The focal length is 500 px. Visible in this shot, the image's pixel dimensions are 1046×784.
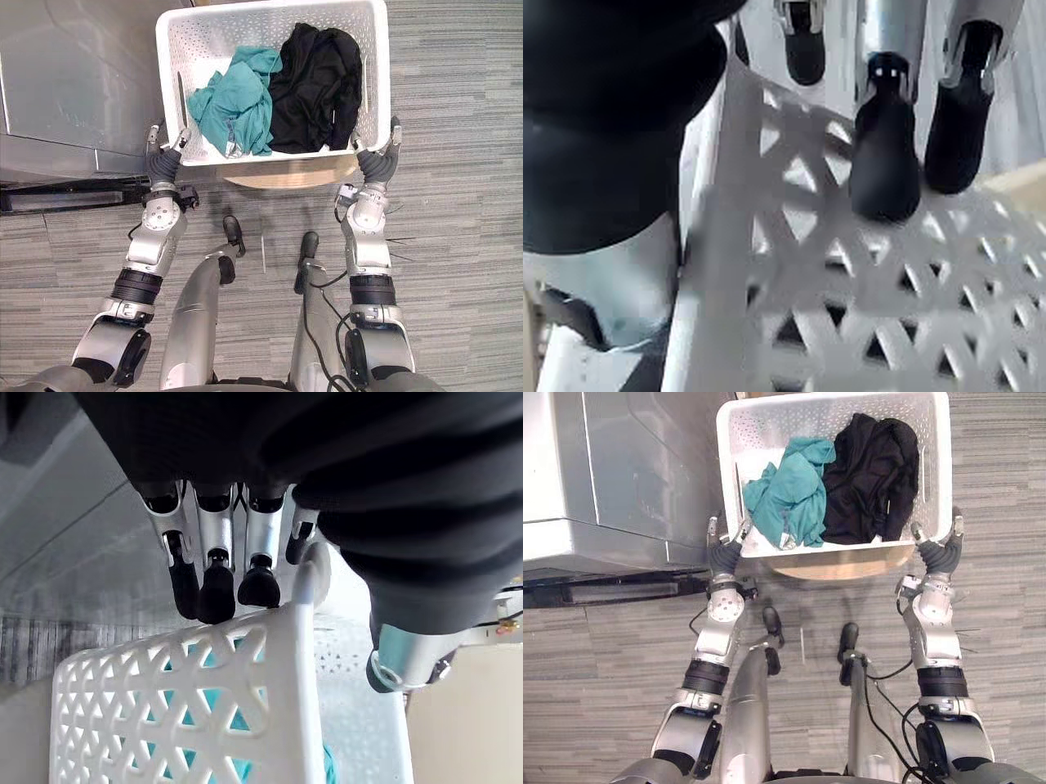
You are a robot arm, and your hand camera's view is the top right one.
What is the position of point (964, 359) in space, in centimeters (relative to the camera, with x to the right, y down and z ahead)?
(4.0, 3.7, 11.0)

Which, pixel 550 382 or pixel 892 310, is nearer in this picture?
pixel 892 310

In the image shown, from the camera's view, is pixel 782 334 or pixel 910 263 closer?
pixel 782 334

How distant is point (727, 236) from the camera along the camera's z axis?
96mm

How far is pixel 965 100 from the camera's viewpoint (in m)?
0.122

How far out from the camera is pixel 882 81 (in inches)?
4.61

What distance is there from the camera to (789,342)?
0.088 metres

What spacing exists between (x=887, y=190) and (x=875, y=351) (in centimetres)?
3.4

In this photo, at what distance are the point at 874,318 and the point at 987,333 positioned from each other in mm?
39

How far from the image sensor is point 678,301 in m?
0.089

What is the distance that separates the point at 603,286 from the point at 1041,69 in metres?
0.850

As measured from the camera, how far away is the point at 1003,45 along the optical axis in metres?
0.122

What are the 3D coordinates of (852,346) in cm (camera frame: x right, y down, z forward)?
(1.3, 2.8, 9.3)

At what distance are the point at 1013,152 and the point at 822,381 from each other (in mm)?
794

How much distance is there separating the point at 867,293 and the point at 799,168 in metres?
0.034

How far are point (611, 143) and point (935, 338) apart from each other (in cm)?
8.2

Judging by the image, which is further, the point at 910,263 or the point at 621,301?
the point at 910,263

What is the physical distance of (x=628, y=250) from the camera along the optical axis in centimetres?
6.8

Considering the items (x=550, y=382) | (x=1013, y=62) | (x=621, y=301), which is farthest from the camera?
(x=1013, y=62)

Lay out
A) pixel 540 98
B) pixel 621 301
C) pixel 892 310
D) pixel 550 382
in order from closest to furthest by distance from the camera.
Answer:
pixel 540 98 < pixel 621 301 < pixel 892 310 < pixel 550 382

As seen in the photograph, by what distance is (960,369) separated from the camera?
108 millimetres

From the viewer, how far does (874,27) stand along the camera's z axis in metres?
0.116

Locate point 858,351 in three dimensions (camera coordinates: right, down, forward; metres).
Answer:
(0.014, 0.029, 0.094)
